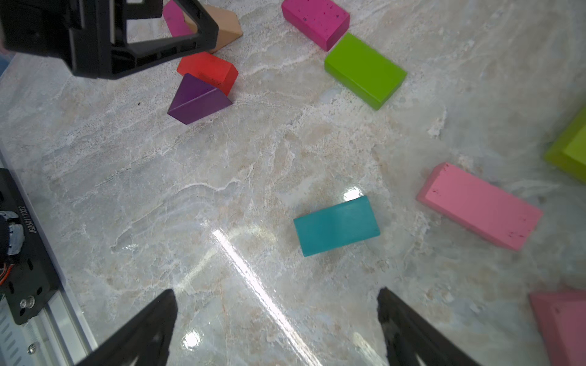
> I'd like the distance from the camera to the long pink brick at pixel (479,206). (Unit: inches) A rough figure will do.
Maybe 6 inches.
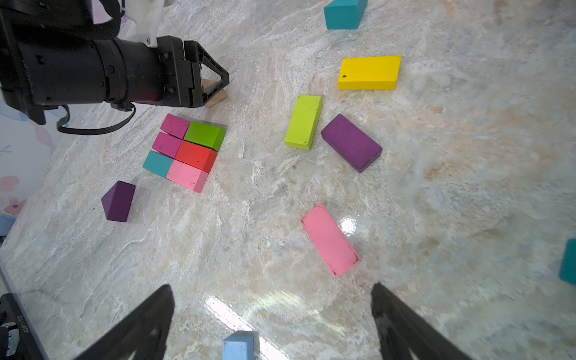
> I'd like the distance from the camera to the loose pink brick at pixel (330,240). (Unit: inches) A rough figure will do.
Maybe 8 inches.
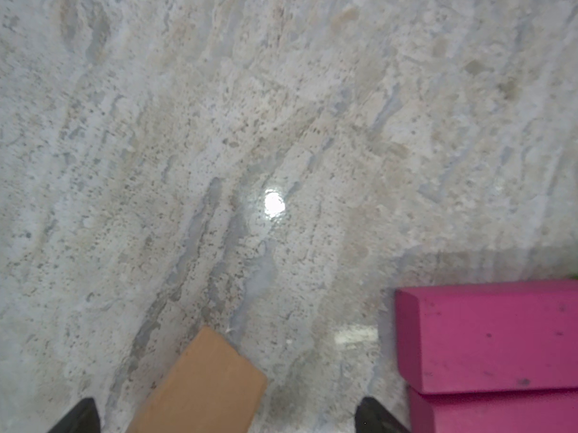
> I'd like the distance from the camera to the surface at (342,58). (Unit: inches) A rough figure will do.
Maybe 5 inches.
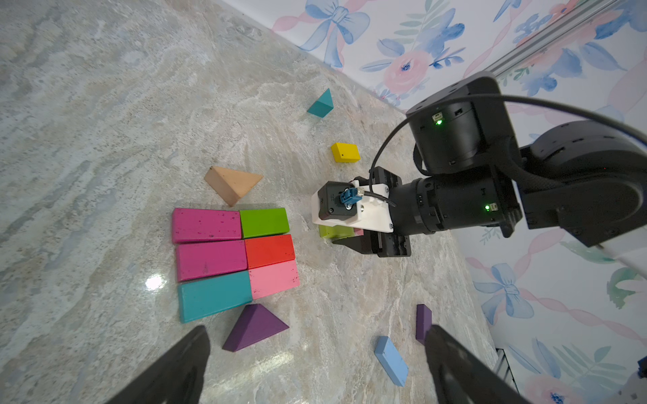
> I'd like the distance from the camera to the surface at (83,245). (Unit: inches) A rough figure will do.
Maybe 7 inches.
